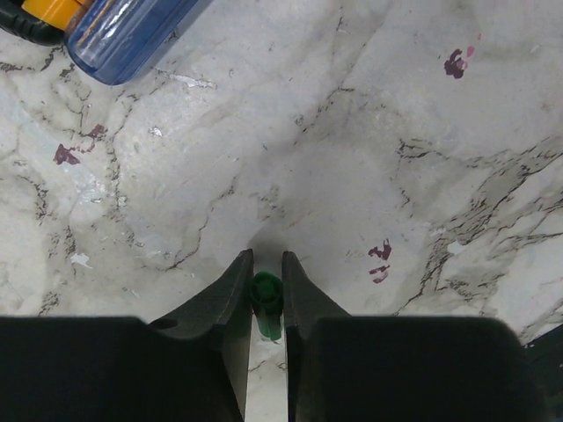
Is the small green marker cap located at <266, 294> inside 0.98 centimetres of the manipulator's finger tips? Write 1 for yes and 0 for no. 0
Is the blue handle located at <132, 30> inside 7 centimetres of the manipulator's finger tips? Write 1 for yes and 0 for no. 0
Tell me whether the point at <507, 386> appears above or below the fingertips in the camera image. below
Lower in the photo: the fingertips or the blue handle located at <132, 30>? the fingertips
